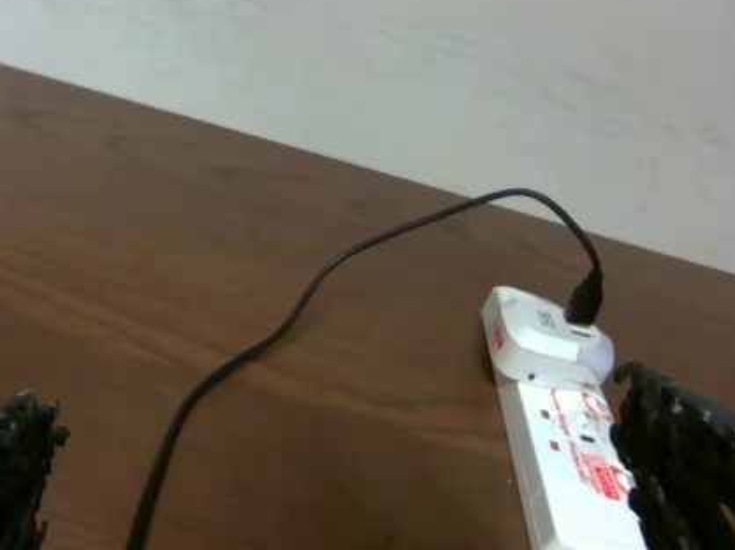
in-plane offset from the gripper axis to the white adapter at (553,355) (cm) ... 13.4 right, 13.1 down
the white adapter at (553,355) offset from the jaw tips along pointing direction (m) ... 0.198
